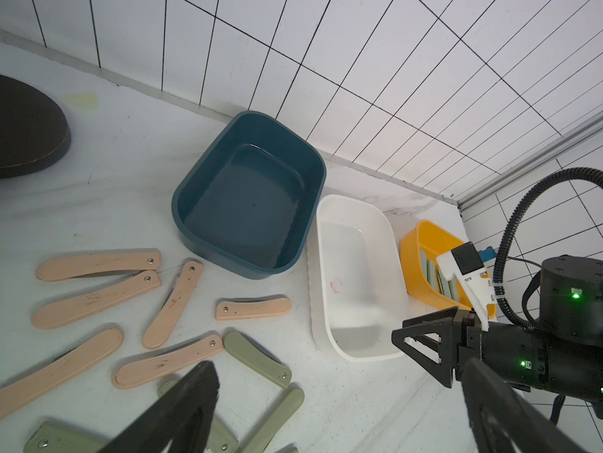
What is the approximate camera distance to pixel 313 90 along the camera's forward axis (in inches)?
18.27

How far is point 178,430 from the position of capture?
0.078m

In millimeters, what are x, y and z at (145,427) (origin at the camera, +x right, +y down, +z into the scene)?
(-38, 47, 69)

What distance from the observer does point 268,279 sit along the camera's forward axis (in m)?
0.382

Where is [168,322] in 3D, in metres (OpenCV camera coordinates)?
(-0.145, 0.100, 0.303)

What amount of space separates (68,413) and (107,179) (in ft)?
0.758

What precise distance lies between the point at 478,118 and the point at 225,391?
661 millimetres

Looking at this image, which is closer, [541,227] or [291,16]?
[291,16]

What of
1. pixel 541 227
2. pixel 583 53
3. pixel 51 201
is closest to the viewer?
pixel 51 201

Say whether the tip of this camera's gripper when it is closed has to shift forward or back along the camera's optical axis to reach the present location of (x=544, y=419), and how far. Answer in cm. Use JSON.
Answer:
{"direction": "back", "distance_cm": 3.6}

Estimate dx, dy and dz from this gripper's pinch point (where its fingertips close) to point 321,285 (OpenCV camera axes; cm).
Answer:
(1.8, 2.4, 25.2)

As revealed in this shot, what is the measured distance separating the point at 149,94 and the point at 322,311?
420mm

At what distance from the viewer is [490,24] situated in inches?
14.61

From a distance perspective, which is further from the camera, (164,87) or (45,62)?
(164,87)

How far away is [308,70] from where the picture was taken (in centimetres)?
43.5

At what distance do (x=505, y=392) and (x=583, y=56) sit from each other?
2.200 ft

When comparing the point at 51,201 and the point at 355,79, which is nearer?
the point at 51,201

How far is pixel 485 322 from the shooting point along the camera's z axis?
0.251 metres

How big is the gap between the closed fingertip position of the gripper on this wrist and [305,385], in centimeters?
28.9

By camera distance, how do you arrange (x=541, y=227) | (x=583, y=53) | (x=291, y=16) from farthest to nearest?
(x=541, y=227)
(x=583, y=53)
(x=291, y=16)

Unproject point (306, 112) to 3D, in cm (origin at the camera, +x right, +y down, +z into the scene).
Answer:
(1.4, -20.9, 50.1)

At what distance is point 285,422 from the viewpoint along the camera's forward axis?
30.8 centimetres

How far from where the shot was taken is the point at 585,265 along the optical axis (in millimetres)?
208

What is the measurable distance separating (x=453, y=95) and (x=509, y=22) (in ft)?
0.414

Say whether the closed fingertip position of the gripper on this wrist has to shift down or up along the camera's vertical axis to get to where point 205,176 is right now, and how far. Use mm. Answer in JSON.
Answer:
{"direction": "up", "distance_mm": 114}

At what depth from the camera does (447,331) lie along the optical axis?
255 mm

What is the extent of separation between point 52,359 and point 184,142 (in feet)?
0.927
